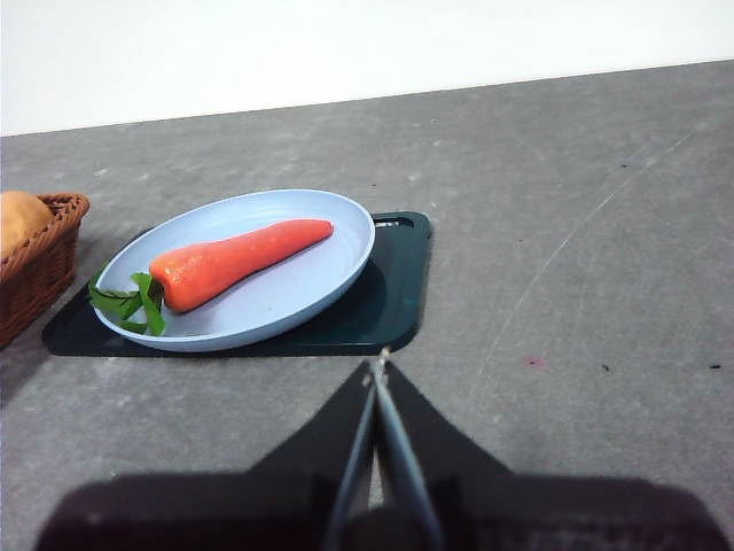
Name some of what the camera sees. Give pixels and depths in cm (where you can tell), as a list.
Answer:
- blue plate (311, 292)
- carrot (235, 263): 36.1 cm
- dark tray (396, 287): 35.0 cm

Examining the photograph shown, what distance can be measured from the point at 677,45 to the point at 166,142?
671 mm

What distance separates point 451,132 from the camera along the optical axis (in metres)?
0.582

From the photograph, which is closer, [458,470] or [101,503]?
[101,503]

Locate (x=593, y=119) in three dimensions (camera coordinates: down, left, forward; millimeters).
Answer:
(-162, -229, 547)

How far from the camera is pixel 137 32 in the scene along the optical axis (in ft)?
2.427

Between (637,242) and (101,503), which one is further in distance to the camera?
(637,242)

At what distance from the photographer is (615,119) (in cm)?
53.8

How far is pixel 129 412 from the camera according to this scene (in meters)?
0.300

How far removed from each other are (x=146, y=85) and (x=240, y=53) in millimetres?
164

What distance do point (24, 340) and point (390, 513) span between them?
37.1 centimetres

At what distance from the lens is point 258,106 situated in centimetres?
77.5

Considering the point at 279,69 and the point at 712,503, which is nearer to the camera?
the point at 712,503

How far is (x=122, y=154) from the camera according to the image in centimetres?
69.7

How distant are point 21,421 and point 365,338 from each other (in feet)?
0.688

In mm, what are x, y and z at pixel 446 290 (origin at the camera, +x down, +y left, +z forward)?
(12, -48, 348)

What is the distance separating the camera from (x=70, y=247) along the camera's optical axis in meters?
0.410

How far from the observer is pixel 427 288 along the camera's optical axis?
1.156 ft
